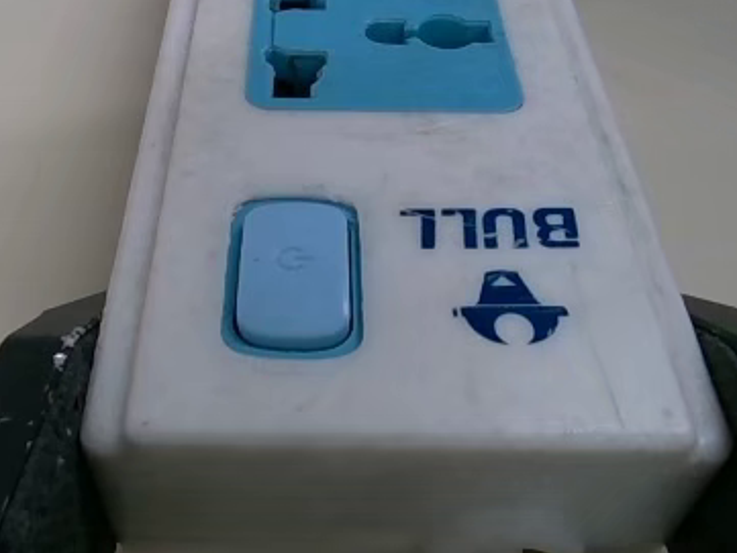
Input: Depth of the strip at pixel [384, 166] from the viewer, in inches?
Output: 3.4 in
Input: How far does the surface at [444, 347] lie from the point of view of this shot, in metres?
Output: 0.073 m
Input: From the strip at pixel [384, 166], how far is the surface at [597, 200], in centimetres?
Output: 2.2 cm
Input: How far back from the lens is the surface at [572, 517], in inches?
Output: 2.9 in
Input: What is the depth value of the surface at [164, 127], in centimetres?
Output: 8.8 cm
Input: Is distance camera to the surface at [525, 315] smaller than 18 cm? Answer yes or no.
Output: yes
